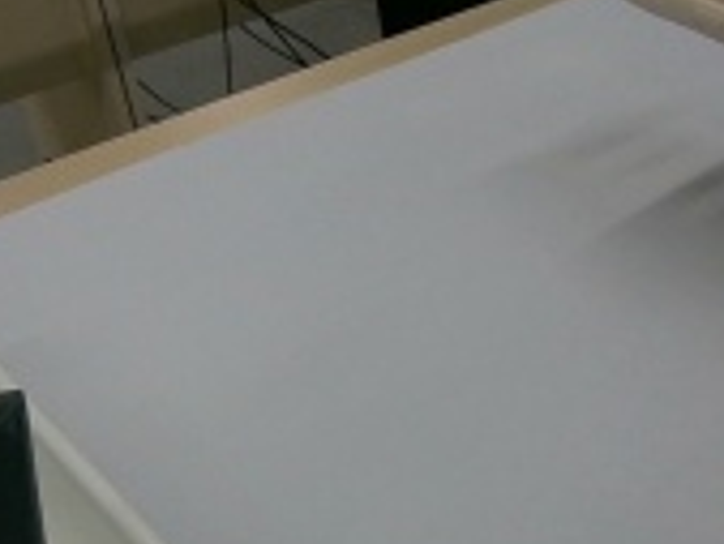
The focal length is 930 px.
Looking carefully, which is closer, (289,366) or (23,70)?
(289,366)

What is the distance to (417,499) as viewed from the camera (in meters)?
0.261

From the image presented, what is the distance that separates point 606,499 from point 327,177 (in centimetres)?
24.9

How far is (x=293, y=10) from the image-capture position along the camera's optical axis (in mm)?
1955

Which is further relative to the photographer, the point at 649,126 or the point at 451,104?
the point at 451,104

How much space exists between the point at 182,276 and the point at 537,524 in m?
0.201

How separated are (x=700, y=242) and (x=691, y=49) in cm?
22.7

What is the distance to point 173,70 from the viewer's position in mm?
1839

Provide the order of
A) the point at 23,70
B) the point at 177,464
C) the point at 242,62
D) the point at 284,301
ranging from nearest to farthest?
the point at 177,464 < the point at 284,301 < the point at 23,70 < the point at 242,62

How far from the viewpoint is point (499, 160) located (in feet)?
1.491

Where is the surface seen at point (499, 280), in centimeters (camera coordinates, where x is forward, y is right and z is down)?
(36.0, 5.4, 0.4)

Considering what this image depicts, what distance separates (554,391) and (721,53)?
0.324 m

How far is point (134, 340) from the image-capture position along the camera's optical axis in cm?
35.2

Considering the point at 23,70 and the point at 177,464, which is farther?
the point at 23,70

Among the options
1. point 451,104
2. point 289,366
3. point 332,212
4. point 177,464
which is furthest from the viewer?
point 451,104

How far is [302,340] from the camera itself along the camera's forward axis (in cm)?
34.0

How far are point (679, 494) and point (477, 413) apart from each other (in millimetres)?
68

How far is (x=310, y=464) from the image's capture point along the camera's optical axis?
0.280m

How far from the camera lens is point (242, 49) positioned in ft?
6.253

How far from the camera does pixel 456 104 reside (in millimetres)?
520

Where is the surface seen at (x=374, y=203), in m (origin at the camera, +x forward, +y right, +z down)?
(0.430, 0.007, -0.031)

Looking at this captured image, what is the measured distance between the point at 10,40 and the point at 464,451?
1.559 meters

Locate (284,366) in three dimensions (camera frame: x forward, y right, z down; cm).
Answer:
(32.7, -2.7, 3.4)
